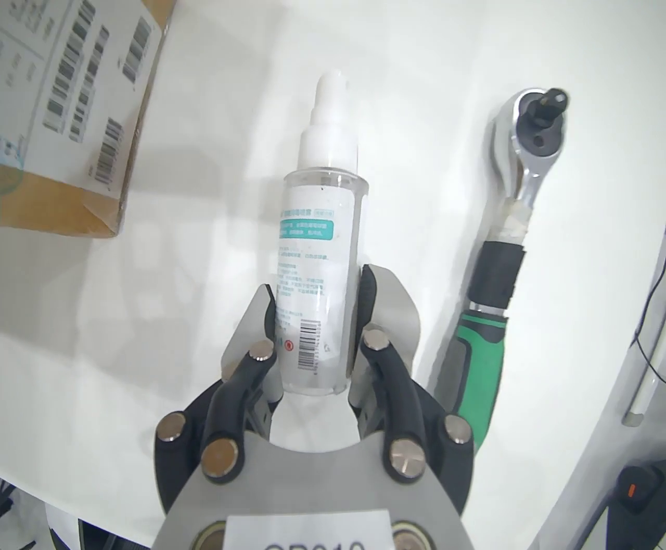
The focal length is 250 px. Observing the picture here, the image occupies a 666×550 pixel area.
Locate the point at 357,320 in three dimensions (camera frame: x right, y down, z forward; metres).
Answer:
(0.013, 0.019, 0.103)

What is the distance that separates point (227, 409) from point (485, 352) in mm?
124

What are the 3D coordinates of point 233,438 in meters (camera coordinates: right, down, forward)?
(-0.022, 0.040, 0.061)

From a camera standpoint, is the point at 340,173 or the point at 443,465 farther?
the point at 340,173

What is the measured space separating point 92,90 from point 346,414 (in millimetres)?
215

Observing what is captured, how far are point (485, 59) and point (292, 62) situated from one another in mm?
112

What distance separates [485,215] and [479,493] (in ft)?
0.590

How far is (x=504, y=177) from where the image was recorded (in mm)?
129

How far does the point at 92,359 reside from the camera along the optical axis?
0.157 meters

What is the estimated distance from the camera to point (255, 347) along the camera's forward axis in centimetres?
8.7

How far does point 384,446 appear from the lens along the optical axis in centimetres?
6.0

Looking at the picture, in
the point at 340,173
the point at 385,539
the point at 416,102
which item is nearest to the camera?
the point at 385,539

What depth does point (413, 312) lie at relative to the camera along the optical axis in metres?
0.094

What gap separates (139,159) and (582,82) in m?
0.271

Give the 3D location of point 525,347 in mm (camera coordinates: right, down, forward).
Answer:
(123, 45, 150)

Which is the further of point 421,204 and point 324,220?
point 421,204

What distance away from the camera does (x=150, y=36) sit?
12.3cm

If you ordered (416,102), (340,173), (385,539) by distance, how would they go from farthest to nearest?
(416,102) > (340,173) > (385,539)

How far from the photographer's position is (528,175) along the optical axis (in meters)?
0.119

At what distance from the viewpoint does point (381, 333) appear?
0.286ft

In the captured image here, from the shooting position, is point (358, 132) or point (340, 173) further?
point (358, 132)

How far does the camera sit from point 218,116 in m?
0.141

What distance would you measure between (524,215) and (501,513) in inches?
7.78
